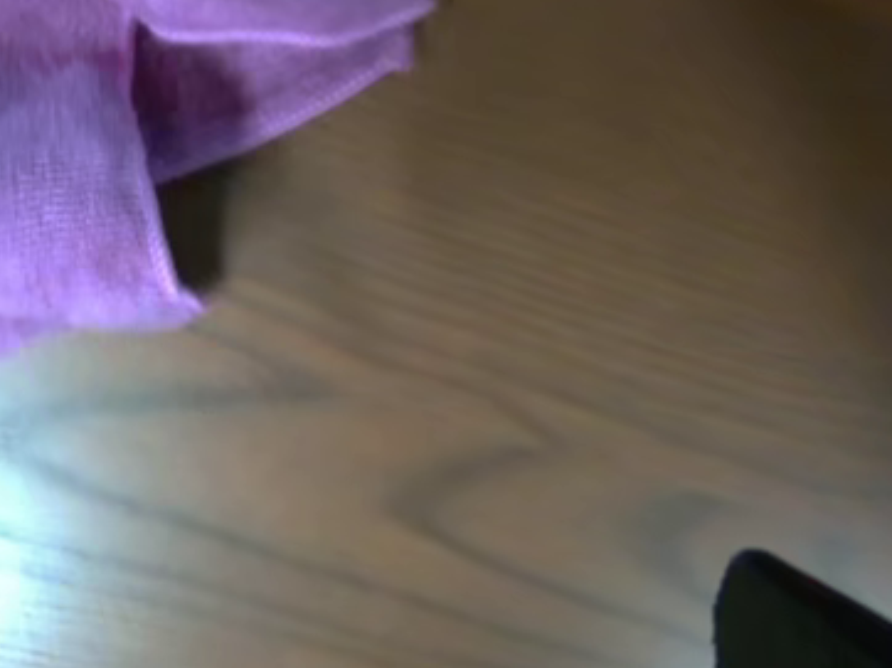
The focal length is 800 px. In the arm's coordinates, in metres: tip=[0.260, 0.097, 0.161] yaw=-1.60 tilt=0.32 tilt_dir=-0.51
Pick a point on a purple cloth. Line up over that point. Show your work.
Purple cloth: pixel (20, 43)
Going straight down, the gripper lands at: (251, 341)
Gap right in the picture ~ -0.066 m
Gap up in the picture ~ 0.091 m
Picture right, in the arm's axes = (cos(yaw), sin(yaw)) = (cos(-1.60), sin(-1.60)) = (-0.029, -1.000)
Picture up, in the arm's axes = (-sin(yaw), cos(yaw)) = (1.000, -0.029)
Move = gap right * picture right + gap up * picture up = -0.066 * (-0.029, -1.000) + 0.091 * (1.000, -0.029) = (0.093, 0.063) m
Target = tip + move = (0.260, 0.097) + (0.093, 0.063) = (0.353, 0.160) m
Distance to move = sqrt(0.093**2 + 0.063**2) = 0.112 m
Already lined up (within 0.02 m)? 0.112 >= 0.02, so no
